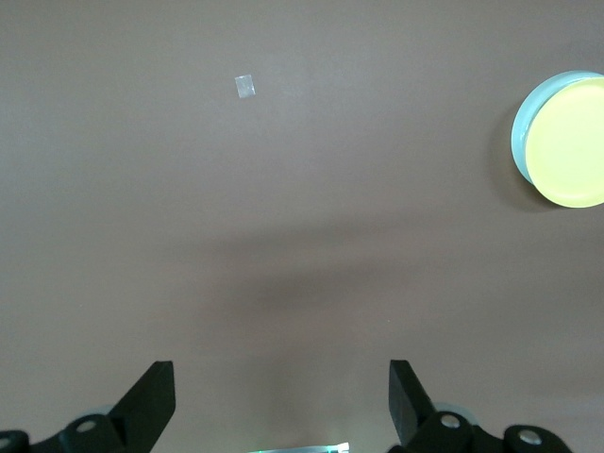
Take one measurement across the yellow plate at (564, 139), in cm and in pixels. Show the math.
Real span ≈ 17.3 cm
Edge pixels: (564, 88), (564, 205)
Span in pixels = 205 − 88 = 117 px
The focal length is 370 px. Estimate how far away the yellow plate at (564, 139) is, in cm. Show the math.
Distance from the camera = focal length × real span ÷ span in pixels = 370 × 17.3 ÷ 117 = 54.7 cm
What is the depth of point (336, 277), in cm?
60.9
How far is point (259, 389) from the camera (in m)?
0.66
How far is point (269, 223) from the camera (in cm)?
58.5
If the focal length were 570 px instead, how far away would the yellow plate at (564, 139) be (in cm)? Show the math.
Distance from the camera = focal length × real span ÷ span in pixels = 570 × 17.3 ÷ 117 = 84.3 cm
